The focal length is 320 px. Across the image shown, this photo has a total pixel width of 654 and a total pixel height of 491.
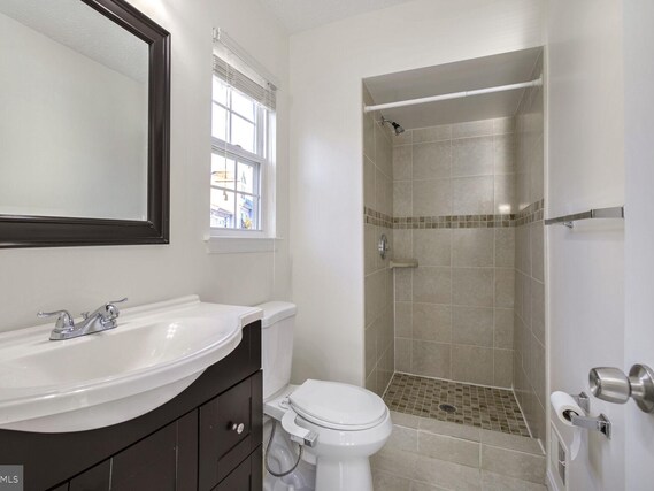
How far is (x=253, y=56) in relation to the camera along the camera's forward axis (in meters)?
1.74

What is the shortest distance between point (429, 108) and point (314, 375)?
2.01 metres

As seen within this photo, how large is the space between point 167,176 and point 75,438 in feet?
2.95

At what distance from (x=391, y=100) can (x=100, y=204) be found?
77.1 inches

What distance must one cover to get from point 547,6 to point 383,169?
1.23 metres

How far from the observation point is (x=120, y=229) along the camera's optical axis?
1035mm

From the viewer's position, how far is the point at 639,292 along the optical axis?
0.49m

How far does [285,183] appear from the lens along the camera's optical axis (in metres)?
2.04

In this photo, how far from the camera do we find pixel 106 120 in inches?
40.7

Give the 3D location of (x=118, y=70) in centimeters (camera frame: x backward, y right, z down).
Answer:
(-107, -71, -59)

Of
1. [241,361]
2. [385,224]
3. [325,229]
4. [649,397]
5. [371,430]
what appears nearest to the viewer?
[649,397]

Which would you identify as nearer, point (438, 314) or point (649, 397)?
point (649, 397)

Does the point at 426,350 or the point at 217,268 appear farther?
the point at 426,350

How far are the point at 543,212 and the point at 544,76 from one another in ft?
2.13

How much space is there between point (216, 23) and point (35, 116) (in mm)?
972

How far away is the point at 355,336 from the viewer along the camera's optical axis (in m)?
1.95

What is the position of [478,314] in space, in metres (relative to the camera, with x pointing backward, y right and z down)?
(-2.68, 1.22, 0.56)

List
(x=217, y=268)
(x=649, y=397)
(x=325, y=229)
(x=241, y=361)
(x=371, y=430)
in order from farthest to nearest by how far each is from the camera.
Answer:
(x=325, y=229), (x=217, y=268), (x=371, y=430), (x=241, y=361), (x=649, y=397)

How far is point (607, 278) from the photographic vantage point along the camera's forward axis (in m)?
0.94

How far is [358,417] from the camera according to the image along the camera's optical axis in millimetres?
1306

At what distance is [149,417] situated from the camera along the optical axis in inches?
27.7

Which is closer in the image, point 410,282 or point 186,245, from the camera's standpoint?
point 186,245

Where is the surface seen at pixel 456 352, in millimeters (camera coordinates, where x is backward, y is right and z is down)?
(-2725, 1062, 883)
